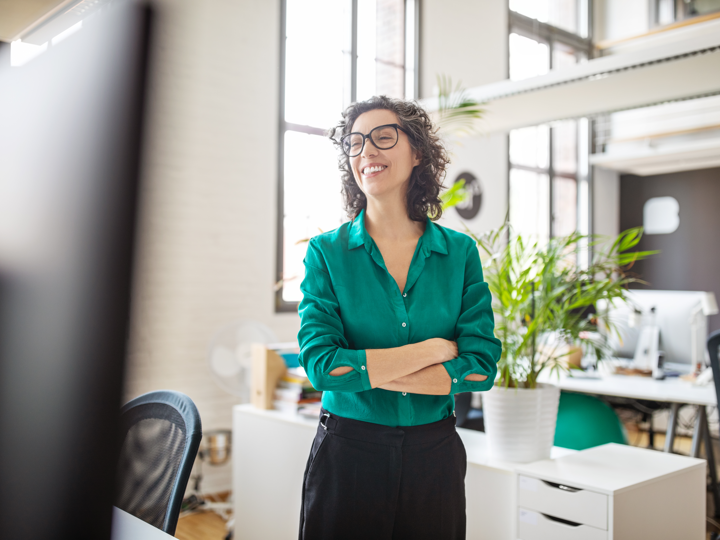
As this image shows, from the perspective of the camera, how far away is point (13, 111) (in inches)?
117

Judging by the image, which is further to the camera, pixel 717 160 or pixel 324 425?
pixel 717 160

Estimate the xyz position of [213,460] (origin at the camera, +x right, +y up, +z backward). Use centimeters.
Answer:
(-91, -118, -381)

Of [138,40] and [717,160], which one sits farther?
[717,160]

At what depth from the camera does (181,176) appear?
3.90m

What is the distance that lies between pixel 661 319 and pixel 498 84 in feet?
6.18

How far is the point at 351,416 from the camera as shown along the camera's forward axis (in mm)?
1383

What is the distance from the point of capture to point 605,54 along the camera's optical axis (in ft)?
25.5

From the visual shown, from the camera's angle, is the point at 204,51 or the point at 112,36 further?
the point at 204,51

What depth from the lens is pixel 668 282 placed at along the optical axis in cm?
744

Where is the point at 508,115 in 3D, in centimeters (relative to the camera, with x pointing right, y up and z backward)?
(106, 110, -436)

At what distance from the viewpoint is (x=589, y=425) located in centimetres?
326

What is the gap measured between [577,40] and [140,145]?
765cm

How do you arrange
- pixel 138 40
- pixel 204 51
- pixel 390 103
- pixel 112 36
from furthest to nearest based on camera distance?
1. pixel 204 51
2. pixel 112 36
3. pixel 390 103
4. pixel 138 40

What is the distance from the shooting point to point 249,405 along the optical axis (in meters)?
3.03

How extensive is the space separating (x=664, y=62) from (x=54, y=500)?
12.0 ft

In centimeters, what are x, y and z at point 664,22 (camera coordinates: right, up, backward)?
(369, 299, -738)

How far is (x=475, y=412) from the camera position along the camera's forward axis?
3908 millimetres

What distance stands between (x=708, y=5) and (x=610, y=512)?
7.16 meters

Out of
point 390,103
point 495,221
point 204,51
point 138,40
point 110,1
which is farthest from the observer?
point 495,221

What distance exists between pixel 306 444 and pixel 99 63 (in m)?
2.24

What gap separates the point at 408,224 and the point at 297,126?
11.0 feet

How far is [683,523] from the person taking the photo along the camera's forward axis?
1982mm
